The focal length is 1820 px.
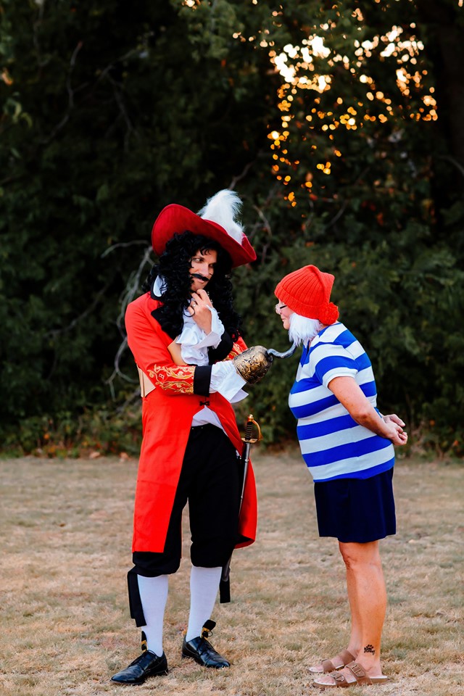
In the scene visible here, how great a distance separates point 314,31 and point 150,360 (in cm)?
964

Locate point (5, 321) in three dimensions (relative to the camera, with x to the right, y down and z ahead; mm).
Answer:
(-2441, -285, 19609)

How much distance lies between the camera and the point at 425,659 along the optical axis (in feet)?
24.1

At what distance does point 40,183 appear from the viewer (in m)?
20.3

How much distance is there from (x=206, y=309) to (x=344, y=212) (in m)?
13.2

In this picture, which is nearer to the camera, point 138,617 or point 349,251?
point 138,617

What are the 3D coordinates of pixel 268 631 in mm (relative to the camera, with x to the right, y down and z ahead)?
(164, 1275, 8172)

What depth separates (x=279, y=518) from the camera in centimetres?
1309

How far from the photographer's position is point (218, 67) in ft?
62.5

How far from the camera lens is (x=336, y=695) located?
6520 mm

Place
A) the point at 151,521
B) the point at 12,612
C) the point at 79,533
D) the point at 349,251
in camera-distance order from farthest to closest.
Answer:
the point at 349,251 > the point at 79,533 > the point at 12,612 > the point at 151,521

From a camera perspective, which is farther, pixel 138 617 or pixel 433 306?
pixel 433 306

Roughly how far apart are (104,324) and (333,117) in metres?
3.91

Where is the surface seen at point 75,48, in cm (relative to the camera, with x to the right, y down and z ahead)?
(-181, -346, 2108)

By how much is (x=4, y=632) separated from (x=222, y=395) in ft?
6.09

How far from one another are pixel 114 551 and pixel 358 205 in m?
8.83

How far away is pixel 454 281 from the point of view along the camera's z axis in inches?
723

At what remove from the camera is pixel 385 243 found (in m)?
18.7

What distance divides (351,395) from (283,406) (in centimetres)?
1247

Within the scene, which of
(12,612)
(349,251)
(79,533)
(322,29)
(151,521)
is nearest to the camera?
(151,521)

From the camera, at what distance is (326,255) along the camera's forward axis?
1839cm

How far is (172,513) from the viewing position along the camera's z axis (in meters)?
6.92
